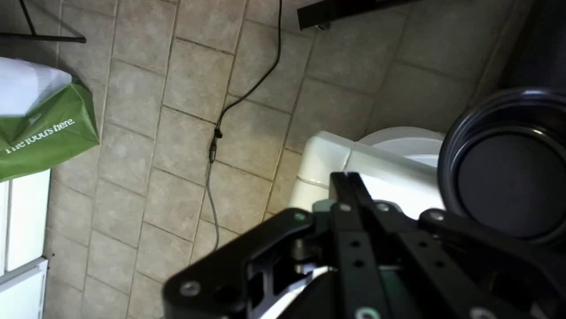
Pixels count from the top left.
how much further is point column 66, row 219 than point column 108, row 76 from the cam Answer: 0.27 metres
Give me the range from the camera to point column 6, row 35. Answer: 1.31 metres
How far away from the viewer does point column 181, row 35 sit? Answer: 1.42 metres
Tell me how far into the scene point column 331, row 144 sits, measured from the camera. Answer: 0.38 metres
Depth reading at point column 394, row 119? Answer: 1.25 metres
Estimate how far from the lens point column 298, row 287 is. Answer: 0.12 metres
